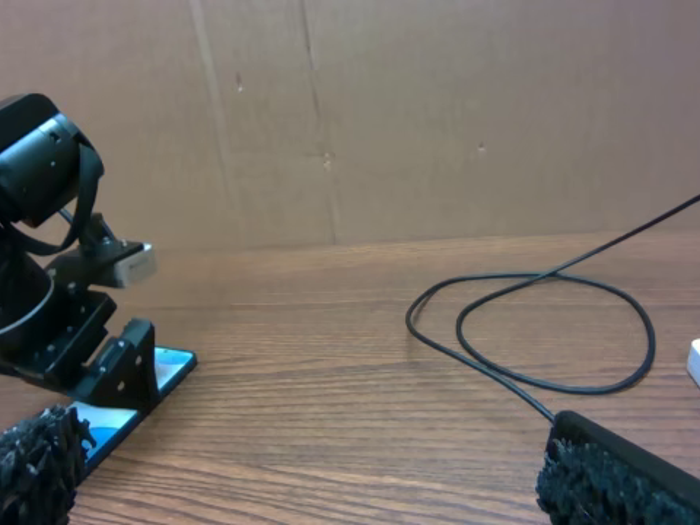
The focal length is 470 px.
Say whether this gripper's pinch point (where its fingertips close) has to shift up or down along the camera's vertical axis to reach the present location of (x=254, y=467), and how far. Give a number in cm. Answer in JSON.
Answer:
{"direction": "down", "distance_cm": 10.7}

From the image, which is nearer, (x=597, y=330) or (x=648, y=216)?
(x=597, y=330)

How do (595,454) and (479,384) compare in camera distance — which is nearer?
(595,454)

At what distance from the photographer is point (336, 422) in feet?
1.157

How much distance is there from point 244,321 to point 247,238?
21.3cm

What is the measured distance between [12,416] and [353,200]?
0.440 meters

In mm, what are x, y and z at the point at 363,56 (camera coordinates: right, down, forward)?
(15, -242, 554)

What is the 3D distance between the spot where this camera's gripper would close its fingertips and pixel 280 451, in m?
0.263

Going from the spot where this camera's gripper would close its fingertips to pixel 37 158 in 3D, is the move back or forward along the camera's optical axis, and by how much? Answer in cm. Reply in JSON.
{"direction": "forward", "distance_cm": 17.1}

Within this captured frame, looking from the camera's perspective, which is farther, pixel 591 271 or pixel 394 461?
pixel 591 271

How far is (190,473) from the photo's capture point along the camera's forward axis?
1.063 ft

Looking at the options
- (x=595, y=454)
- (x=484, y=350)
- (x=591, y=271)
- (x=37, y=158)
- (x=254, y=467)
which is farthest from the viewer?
(x=591, y=271)

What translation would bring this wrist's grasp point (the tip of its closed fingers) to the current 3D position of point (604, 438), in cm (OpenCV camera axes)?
(4.9, -0.5, -1.2)

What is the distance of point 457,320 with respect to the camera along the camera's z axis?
45.0 cm

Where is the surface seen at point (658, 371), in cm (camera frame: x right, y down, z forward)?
(22.5, 7.9, 35.9)

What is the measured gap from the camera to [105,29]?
60.0cm

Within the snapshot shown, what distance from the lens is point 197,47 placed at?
58.6 centimetres

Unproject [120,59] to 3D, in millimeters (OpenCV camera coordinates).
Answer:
(-309, -273, 612)

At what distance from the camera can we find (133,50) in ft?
1.982

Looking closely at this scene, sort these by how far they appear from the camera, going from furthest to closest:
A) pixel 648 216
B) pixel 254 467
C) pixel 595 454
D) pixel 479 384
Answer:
pixel 648 216 → pixel 479 384 → pixel 254 467 → pixel 595 454

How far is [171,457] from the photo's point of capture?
34.0 cm

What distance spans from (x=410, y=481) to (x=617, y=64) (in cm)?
47.0

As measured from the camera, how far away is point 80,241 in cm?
34.2

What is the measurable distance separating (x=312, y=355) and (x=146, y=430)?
0.152 metres

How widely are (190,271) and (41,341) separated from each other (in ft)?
1.159

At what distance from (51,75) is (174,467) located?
1.956 feet

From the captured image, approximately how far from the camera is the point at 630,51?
0.502 m
